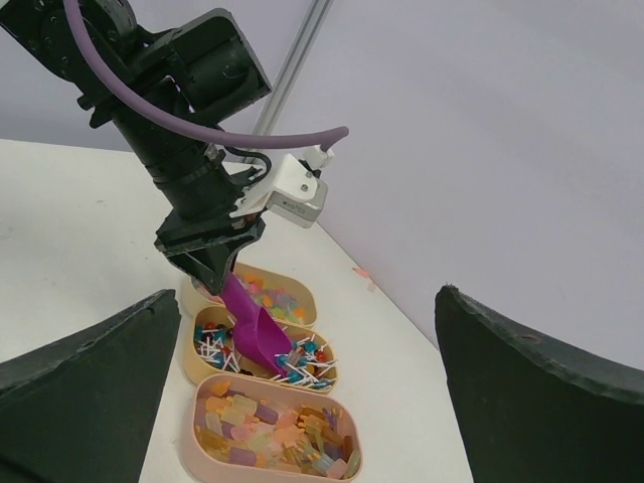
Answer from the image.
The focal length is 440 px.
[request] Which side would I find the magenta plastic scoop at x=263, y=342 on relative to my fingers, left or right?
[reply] left
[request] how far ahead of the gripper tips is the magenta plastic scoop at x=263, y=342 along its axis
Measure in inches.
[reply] 6.1
